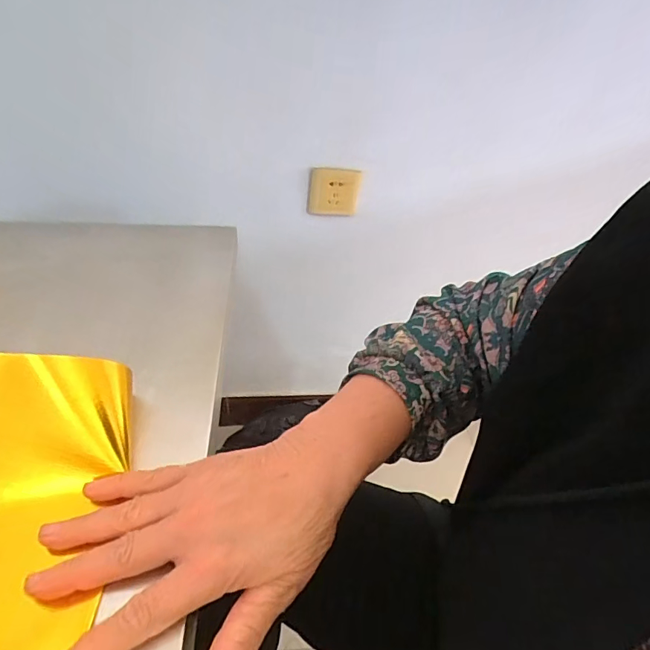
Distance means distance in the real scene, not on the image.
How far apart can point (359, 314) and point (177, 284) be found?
649mm

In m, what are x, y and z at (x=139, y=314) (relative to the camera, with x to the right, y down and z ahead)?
(-0.170, -0.010, 0.405)

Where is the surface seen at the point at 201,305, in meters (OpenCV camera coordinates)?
(-0.118, -0.019, 0.424)

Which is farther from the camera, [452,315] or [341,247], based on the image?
[341,247]

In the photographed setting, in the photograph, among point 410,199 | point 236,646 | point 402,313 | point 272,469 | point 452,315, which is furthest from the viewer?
point 402,313

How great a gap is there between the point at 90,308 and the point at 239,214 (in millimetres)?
488

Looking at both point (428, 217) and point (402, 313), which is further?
point (402, 313)

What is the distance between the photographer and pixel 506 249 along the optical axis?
3.134 ft

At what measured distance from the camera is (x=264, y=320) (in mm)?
1014

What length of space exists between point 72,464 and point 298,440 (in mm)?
148

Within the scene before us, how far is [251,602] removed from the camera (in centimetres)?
23.0

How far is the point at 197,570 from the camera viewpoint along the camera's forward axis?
9.08 inches

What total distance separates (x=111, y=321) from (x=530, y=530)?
426 millimetres

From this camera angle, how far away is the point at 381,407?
301 millimetres

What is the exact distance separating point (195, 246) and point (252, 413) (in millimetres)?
761

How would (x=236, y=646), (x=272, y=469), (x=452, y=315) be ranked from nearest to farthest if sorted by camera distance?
(x=236, y=646)
(x=272, y=469)
(x=452, y=315)

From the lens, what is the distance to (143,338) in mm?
387

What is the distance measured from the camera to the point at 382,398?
307 millimetres

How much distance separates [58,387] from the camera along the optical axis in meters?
0.292

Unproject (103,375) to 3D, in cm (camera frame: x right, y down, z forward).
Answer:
(-15.2, 3.5, 30.4)

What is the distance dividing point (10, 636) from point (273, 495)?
6.04 inches

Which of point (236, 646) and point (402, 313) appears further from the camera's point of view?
point (402, 313)

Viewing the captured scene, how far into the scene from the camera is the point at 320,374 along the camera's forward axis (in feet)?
3.662
